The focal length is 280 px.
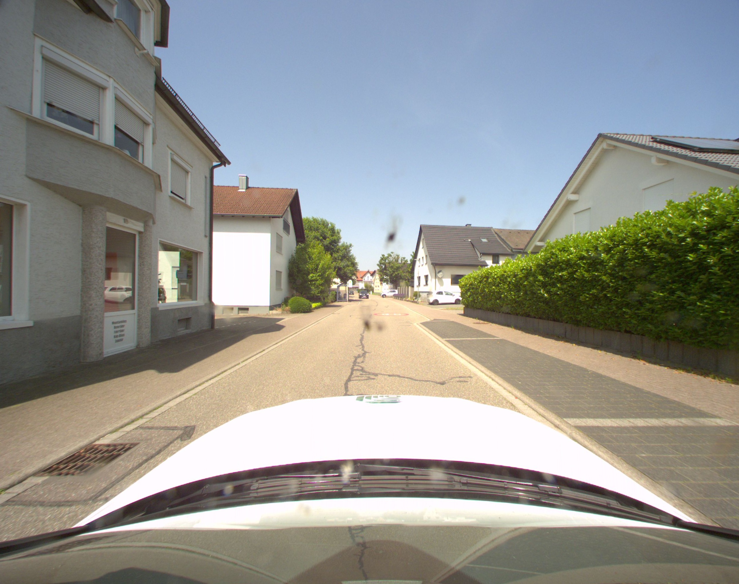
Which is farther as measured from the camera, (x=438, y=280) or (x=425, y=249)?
(x=425, y=249)

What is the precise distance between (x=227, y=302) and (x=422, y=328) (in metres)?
13.6

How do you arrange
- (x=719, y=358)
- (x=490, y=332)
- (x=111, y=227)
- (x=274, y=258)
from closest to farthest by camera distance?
(x=719, y=358) < (x=111, y=227) < (x=490, y=332) < (x=274, y=258)

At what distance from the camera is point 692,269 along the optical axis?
15.9 ft

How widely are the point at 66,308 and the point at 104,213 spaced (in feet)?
6.39

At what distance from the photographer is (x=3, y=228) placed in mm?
4454

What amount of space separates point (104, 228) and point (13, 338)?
2.36m

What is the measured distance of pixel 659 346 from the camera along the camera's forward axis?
19.6 feet

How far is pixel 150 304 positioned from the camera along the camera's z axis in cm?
698

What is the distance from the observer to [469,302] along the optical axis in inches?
610

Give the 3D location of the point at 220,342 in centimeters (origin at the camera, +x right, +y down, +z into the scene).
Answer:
(-437, 146, 784)

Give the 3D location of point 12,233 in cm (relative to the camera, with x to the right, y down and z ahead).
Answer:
(-586, -90, 447)

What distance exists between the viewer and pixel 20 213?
447cm

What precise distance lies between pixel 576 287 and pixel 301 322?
10978mm

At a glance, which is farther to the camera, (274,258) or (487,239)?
(487,239)

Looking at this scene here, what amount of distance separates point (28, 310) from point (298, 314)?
44.0 ft

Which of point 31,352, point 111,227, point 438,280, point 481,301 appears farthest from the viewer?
point 438,280

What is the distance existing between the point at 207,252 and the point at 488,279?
11851 mm

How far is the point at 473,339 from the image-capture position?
8490 mm

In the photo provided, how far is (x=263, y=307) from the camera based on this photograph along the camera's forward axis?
726 inches

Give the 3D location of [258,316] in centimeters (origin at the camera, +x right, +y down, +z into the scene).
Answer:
(-737, 160, 1755)

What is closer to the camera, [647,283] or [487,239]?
[647,283]

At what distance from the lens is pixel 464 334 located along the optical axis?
958 centimetres
